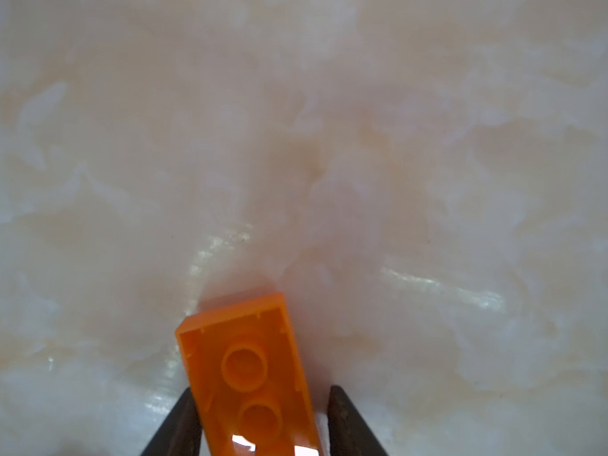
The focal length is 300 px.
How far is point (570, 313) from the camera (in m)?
0.092
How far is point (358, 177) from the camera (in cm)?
9.2
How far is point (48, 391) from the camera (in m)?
0.105
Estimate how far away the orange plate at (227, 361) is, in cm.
8.5
